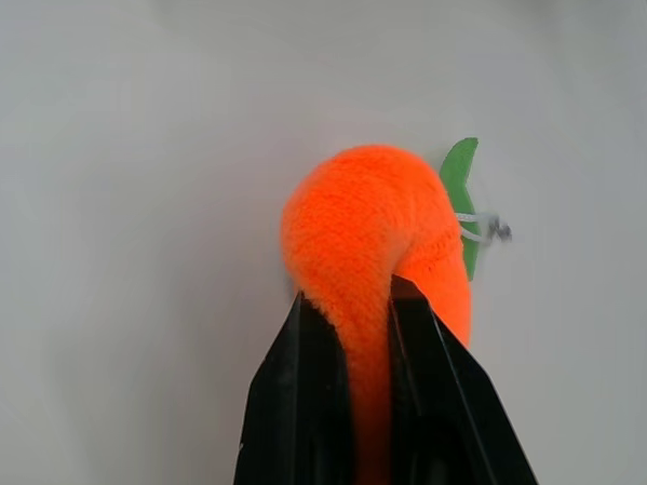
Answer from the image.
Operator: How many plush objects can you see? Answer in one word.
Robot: One
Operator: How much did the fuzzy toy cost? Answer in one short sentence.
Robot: I can't tell its price from this photo.
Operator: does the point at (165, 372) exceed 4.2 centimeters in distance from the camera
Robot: yes
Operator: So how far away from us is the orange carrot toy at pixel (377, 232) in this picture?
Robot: approximately 8.0 centimeters
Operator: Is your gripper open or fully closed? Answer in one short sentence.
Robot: My gripper is partly open, with a gap between its two black fingers.
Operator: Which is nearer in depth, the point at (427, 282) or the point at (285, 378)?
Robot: the point at (285, 378)
